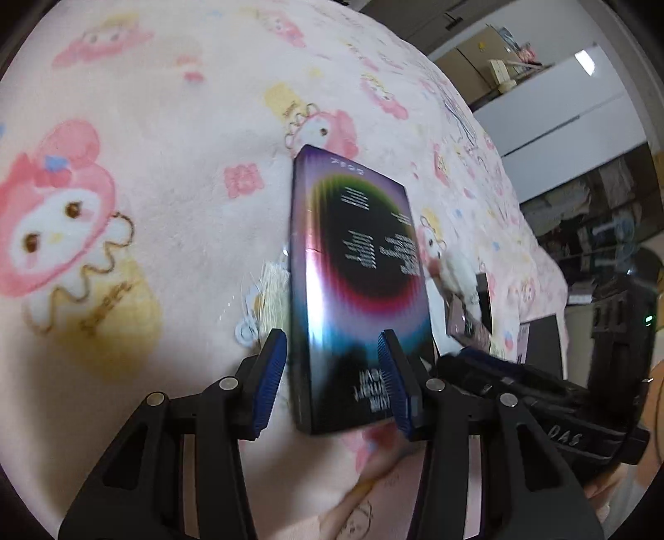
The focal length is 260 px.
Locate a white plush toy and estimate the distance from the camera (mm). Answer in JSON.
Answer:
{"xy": [456, 278], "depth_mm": 233}

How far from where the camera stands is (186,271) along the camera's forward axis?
95mm

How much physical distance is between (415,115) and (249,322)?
35.4cm

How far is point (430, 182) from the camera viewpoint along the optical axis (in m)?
0.297

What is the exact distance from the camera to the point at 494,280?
387mm

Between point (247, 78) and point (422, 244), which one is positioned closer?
point (247, 78)

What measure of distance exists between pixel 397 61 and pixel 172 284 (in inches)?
26.54

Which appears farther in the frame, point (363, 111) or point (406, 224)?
point (363, 111)

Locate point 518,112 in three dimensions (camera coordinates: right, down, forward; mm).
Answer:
(1298, -1104, 1151)

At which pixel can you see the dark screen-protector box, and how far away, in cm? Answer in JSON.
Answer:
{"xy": [357, 282], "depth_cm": 14.1}

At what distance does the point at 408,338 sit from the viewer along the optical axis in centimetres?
15.1

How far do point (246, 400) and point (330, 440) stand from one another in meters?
0.082

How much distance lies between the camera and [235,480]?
0.040 m

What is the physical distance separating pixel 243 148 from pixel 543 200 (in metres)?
2.154

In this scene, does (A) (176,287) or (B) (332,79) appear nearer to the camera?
(A) (176,287)

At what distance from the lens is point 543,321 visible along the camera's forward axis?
34.5 centimetres

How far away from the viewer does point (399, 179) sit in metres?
0.236

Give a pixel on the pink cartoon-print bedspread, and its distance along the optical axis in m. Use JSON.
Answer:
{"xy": [145, 207], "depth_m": 0.084}

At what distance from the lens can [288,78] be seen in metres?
0.171

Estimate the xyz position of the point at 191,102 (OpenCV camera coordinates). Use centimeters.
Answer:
(-8.1, -9.8, 10.8)
